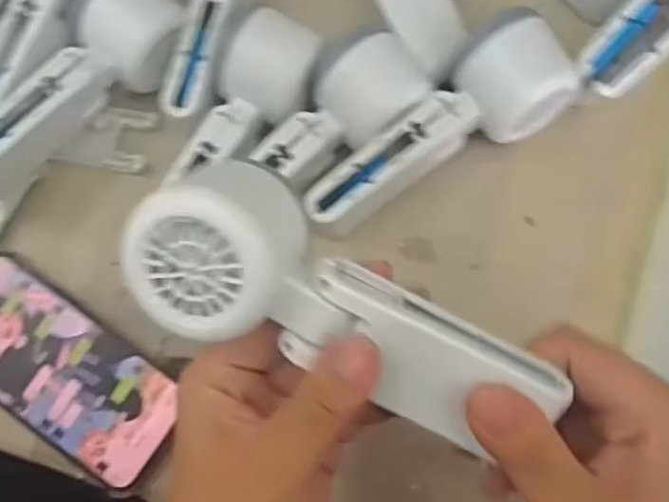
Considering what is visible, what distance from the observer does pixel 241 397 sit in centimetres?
27.8

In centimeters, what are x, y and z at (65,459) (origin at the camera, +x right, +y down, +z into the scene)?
(-16.5, 12.7, 41.6)

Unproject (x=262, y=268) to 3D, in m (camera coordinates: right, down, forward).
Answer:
(-0.025, 0.006, 0.243)

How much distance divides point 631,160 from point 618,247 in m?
0.052

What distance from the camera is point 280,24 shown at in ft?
1.360

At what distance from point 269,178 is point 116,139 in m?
0.230

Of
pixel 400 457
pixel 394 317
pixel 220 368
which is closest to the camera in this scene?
pixel 394 317

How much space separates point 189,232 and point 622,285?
0.944 feet

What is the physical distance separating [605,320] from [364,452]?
16.1cm

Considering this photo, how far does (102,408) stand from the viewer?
416mm

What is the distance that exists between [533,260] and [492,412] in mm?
202

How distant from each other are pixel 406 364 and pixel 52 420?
26.2cm

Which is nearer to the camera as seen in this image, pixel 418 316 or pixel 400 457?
pixel 418 316

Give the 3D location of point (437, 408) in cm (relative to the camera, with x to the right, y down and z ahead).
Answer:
(3.8, 5.8, 25.7)

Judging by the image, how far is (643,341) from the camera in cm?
41.8

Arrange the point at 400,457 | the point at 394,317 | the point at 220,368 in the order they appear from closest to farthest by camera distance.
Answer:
the point at 394,317 → the point at 220,368 → the point at 400,457

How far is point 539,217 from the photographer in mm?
435

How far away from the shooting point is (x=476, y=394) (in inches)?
9.81

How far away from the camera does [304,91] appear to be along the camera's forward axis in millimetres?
423

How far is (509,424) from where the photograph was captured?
246 millimetres

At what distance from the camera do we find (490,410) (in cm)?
24.8

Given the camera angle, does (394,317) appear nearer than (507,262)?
Yes

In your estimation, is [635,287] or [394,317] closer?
[394,317]
